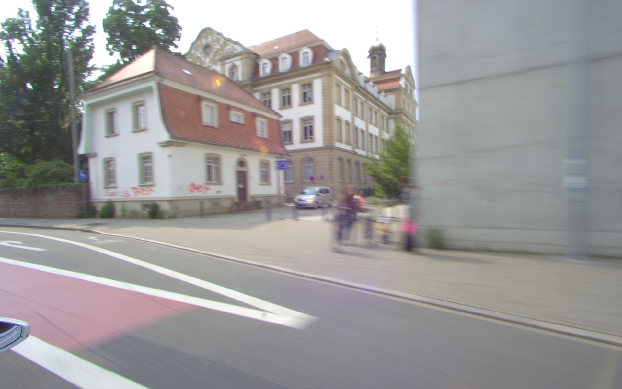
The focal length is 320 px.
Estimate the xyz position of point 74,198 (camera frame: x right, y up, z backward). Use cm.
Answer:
(-1640, 13, -2206)

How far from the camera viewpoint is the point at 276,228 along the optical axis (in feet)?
40.5

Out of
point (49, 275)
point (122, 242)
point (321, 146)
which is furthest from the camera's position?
point (321, 146)

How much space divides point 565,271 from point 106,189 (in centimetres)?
2454

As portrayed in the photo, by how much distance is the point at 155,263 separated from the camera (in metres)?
7.44

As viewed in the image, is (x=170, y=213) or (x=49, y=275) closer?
(x=49, y=275)

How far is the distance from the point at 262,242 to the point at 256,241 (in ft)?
1.00

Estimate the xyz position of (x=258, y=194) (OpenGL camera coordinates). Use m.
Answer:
(-4.12, 0.44, -24.79)

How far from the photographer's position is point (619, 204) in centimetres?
615

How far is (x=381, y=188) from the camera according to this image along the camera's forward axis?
2831 centimetres

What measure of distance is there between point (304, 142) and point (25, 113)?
1031 inches

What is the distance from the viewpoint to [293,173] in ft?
129

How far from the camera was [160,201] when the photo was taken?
1877 centimetres

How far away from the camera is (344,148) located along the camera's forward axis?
130 ft

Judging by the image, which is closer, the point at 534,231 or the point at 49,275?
the point at 49,275

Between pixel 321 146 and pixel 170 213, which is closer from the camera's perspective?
pixel 170 213

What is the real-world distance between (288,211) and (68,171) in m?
18.7

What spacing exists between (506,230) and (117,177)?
72.5 feet

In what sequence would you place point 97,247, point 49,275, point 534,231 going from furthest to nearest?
point 97,247
point 534,231
point 49,275

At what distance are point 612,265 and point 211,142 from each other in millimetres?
18954

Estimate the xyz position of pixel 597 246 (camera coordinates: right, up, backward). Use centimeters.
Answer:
(569, -87, -632)

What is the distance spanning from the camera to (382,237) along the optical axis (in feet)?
28.9

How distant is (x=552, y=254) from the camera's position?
263 inches
